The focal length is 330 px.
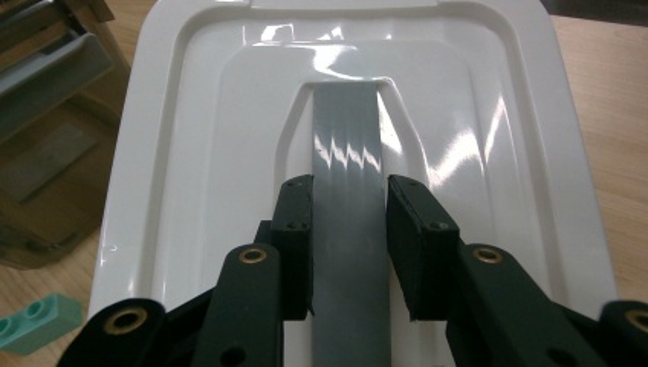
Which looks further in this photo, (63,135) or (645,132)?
(645,132)

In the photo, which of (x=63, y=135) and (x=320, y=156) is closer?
(x=320, y=156)

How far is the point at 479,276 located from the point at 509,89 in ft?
0.360

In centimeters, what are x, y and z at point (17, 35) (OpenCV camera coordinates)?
(-12.7, -6.1, 13.8)

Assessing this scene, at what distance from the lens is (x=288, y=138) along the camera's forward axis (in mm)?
135

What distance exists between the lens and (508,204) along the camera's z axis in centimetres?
11.7

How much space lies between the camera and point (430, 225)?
2.89 inches

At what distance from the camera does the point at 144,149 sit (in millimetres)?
122

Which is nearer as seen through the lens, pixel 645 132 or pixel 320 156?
pixel 320 156

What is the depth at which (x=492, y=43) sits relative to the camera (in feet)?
0.513

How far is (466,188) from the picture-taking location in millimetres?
121

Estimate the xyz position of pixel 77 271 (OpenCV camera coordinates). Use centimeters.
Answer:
(-15.7, 5.6, 21.0)

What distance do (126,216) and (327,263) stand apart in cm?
6.8

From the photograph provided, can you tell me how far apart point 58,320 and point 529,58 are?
0.265 meters

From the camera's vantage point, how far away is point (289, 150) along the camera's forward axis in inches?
5.17

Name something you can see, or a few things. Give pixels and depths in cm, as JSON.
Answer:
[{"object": "teal brick", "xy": [34, 321], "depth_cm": 17.4}, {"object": "grey strip handle", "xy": [347, 146], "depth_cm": 11.2}]

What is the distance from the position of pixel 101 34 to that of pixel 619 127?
32.0 centimetres

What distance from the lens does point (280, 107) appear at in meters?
0.143
